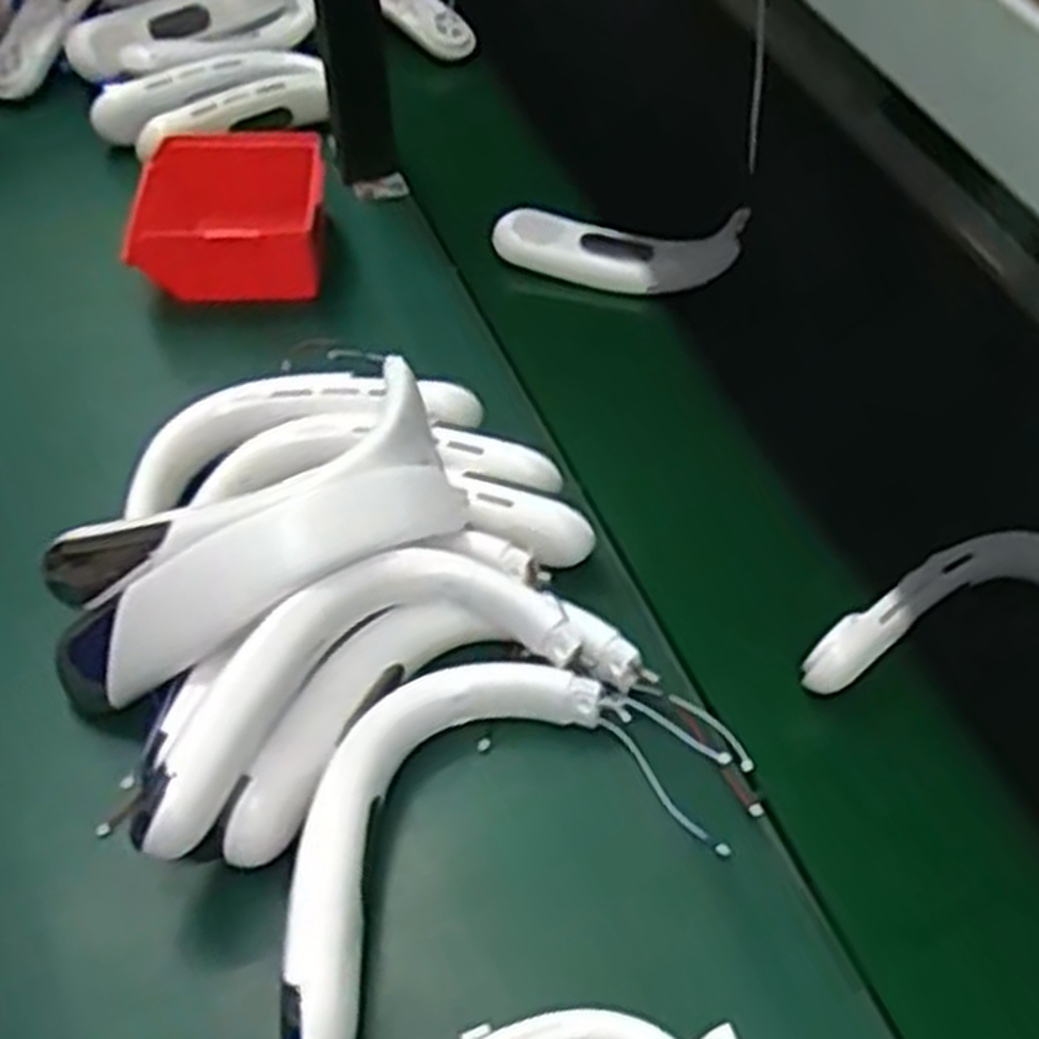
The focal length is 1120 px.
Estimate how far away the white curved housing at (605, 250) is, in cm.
86.3
